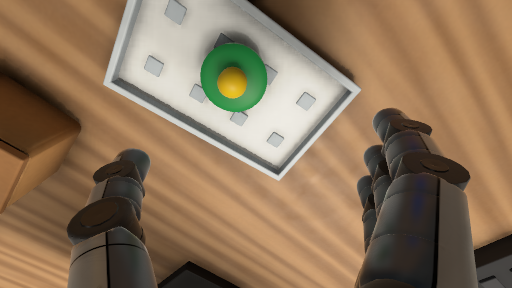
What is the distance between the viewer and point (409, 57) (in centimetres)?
21.6

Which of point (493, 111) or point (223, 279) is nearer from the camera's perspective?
point (493, 111)

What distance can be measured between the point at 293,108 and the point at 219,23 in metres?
0.110

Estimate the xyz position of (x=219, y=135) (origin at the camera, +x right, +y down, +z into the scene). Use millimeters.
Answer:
(-43, -10, 255)

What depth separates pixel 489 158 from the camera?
0.270 meters

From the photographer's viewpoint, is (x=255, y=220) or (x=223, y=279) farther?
(x=223, y=279)

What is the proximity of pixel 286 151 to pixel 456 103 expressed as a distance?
19.3cm

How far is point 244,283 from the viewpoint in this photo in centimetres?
42.0

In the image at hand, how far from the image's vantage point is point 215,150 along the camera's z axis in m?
0.274

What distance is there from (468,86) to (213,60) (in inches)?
10.45

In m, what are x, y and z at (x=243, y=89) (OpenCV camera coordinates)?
(-0.011, -0.049, 0.192)

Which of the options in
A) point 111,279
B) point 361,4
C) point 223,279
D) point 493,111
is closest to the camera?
point 111,279

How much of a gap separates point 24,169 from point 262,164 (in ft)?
0.782

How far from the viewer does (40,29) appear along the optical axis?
212mm

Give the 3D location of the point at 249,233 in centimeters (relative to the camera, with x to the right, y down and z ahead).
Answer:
(-1.1, 14.5, 34.9)

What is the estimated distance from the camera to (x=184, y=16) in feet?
0.644

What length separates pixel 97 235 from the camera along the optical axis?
0.074 m

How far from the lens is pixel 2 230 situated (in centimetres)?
36.1

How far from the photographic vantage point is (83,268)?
0.065 metres

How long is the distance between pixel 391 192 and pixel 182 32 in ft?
0.699

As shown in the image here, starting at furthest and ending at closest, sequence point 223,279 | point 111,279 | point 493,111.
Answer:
point 223,279 > point 493,111 > point 111,279

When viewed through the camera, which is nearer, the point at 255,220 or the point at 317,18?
the point at 317,18

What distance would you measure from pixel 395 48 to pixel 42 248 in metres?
0.611
